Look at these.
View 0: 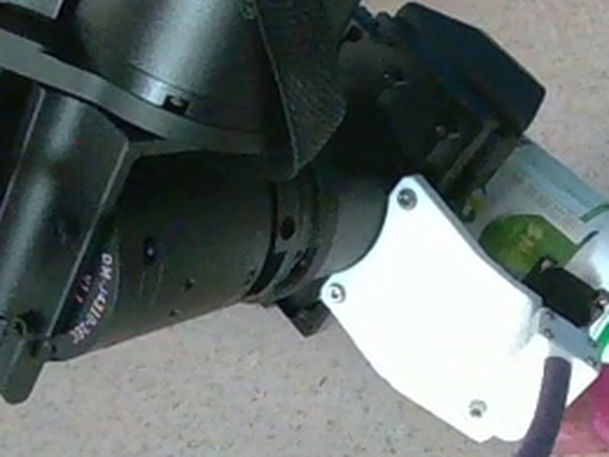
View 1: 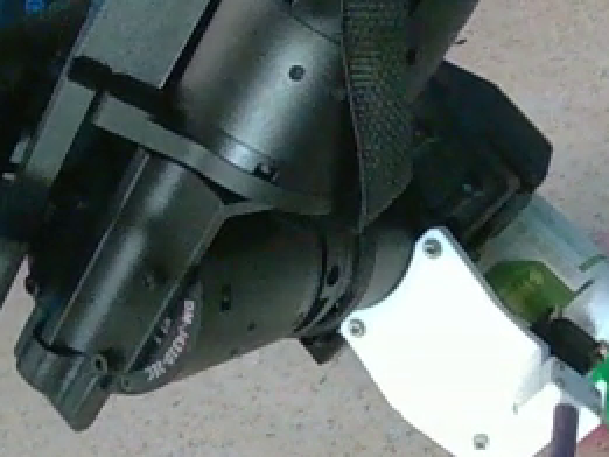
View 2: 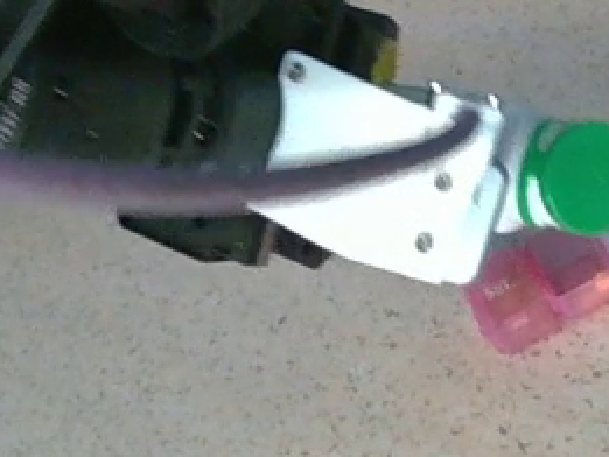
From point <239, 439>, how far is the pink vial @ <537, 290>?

5.9 inches

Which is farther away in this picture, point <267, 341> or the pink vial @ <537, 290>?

Point <267, 341>

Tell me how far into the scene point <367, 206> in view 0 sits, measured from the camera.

9.8 inches

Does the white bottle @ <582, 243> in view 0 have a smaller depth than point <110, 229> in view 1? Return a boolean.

False

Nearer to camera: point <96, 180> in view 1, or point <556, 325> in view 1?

Point <96, 180> in view 1

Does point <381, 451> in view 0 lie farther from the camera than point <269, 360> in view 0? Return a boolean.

False

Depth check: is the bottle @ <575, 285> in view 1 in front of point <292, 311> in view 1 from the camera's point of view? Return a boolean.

False

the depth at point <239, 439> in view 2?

16.1 inches

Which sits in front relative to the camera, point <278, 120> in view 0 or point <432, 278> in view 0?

Point <278, 120> in view 0

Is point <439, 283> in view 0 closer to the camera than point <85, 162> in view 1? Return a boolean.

False

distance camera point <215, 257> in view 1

8.3 inches

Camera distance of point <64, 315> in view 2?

22.1 inches

